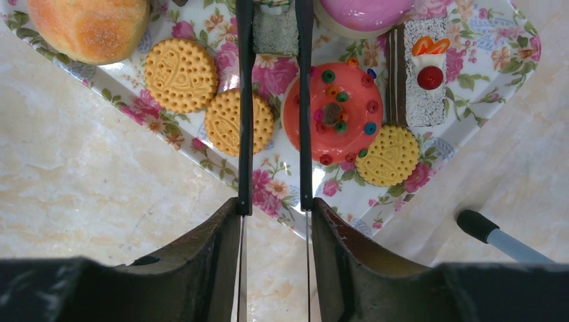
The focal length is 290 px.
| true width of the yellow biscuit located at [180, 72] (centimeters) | 5 |
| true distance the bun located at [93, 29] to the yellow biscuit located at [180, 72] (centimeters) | 5 |
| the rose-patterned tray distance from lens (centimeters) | 20 |
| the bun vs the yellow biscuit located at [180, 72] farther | yellow biscuit |
